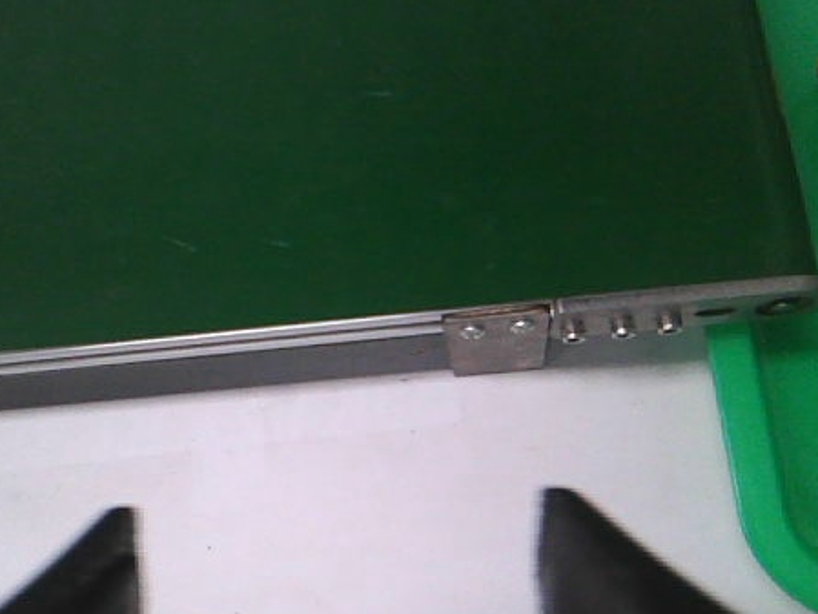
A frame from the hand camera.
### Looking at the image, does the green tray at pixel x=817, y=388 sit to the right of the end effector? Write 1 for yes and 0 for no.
1

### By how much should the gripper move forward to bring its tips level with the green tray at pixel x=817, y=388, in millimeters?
192

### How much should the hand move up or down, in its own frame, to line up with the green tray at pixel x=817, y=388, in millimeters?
down 62

